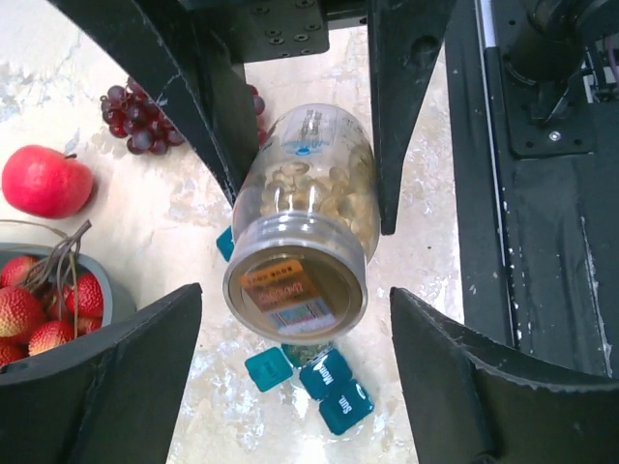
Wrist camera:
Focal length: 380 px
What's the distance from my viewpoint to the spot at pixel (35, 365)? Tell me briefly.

The estimated depth of the spot at pixel (35, 365) from the camera is 73 mm.

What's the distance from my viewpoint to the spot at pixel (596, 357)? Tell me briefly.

The estimated depth of the spot at pixel (596, 357) from the camera is 290 mm.

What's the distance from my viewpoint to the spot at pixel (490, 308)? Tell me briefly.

The estimated depth of the spot at pixel (490, 308) from the camera is 322 mm.

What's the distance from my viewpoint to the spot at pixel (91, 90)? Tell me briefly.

The estimated depth of the spot at pixel (91, 90) from the camera is 474 mm.

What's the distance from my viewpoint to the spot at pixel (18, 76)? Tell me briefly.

The estimated depth of the spot at pixel (18, 76) from the camera is 505 mm.

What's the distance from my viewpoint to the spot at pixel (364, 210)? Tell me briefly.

The estimated depth of the spot at pixel (364, 210) from the camera is 116 mm.

